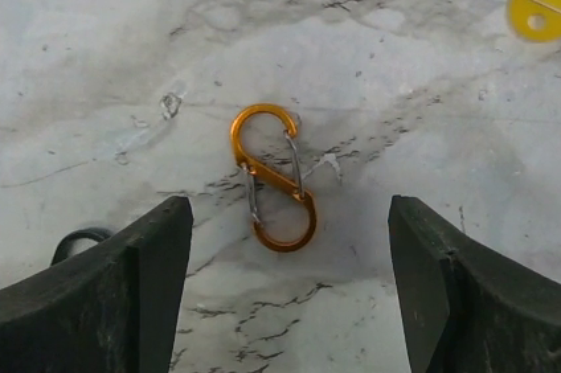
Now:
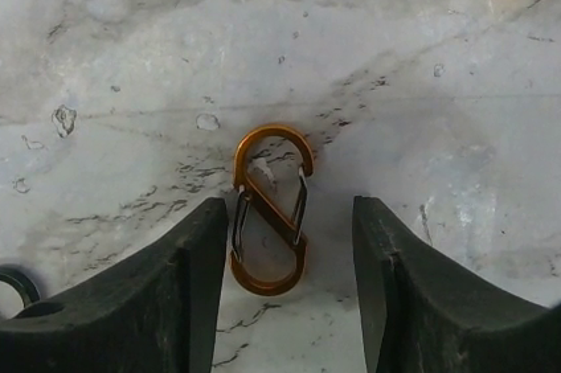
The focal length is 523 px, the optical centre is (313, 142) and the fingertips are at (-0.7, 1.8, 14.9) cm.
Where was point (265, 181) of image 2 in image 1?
[330, 173]
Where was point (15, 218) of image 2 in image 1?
[111, 187]
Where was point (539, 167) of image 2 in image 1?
[558, 182]
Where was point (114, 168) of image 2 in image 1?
[206, 150]
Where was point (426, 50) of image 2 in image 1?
[474, 78]
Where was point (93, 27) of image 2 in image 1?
[208, 31]
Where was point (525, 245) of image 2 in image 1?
[544, 249]
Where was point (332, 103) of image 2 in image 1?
[395, 113]
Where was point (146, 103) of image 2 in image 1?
[242, 98]
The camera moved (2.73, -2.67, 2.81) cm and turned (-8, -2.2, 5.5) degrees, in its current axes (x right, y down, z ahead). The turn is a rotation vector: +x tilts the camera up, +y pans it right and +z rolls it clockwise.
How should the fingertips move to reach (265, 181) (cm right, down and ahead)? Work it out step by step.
In image 1: (330, 173)
Lens distortion: small
Corrected for the turn = (330, 173) rotated by (8, 2.2, -5.5) degrees = (350, 97)
Shift in x = 350 − 265 = 85 px
Pixels from centre = 350 − 313 = 37 px
Depth = (focal length × move right − pixels from centre × move ahead) ÷ shift = (523 × 2.73 − 37 × 2.81) ÷ 85 = (1427.79 − 103.97) ÷ 85 = 1323.82 ÷ 85 = 15.6 cm
Right of the camera = (x − centre x) × depth ÷ focal length = (265 − 313) × 15.6 ÷ 523 = -1.4 cm
Down from the camera = (y − centre y) × depth ÷ focal length = (181 − 142) × 15.6 ÷ 523 = 1.2 cm
From the fingertips = (right, down, depth) − fingertips = (-1.4, 1.2, 15.6) − (-0.7, 1.8, 14.9) = (-0.7, -0.6, 0.7) cm
Between the fingers? maybe
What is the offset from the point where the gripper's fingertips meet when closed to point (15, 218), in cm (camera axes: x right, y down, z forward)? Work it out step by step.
In image 1: (111, 187)
Lens distortion: small
Corrected for the turn = (111, 187) rotated by (8, 2.2, -5.5) degrees = (136, 132)
Shift in x = 136 − 15 = 121 px
Pixels from centre = 136 − 313 = -177 px
Depth = (focal length × move right − pixels from centre × move ahead) ÷ shift = (523 × 2.73 − (-177) × 2.81) ÷ 121 = (1427.79 − (-497.37)) ÷ 121 = 1925.16 ÷ 121 = 15.9 cm
Right of the camera = (x − centre x) × depth ÷ focal length = (15 − 313) × 15.9 ÷ 523 = -9.1 cm
Down from the camera = (y − centre y) × depth ÷ focal length = (218 − 142) × 15.9 ÷ 523 = 2.3 cm
From the fingertips = (right, down, depth) − fingertips = (-9.1, 2.3, 15.9) − (-0.7, 1.8, 14.9) = (-8.4, 0.5, 1.0) cm
Between the fingers? no
